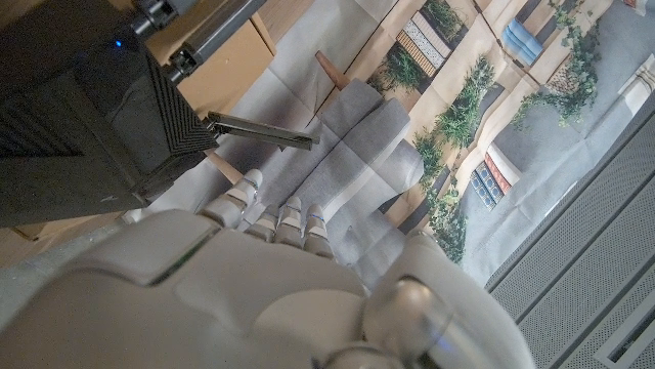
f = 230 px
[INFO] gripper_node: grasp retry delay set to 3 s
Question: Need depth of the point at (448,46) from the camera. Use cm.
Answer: 56.3

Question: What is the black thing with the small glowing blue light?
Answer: It is a dark, boxy electronic device with ridged sides, though I can't tell exactly what kind.

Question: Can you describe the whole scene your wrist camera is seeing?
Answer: A pale robotic hand reaches in from the bottom of the view, over a backdrop printed with a grey sofa or armchair, wooden shelves, books and green plants. A dark boxy device with a small blue light sits at the upper left near a wooden surface. A grey perforated panel is on the right.

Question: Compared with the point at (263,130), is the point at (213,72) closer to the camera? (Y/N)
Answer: Y

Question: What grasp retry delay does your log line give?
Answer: The log gives a grasp retry delay of 3 s.

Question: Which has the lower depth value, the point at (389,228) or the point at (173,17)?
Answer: point at (173,17)

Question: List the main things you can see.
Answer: Robotic hand, black boxy device, printed backdrop with furniture, plants and books, perforated grey panel, wooden surface.

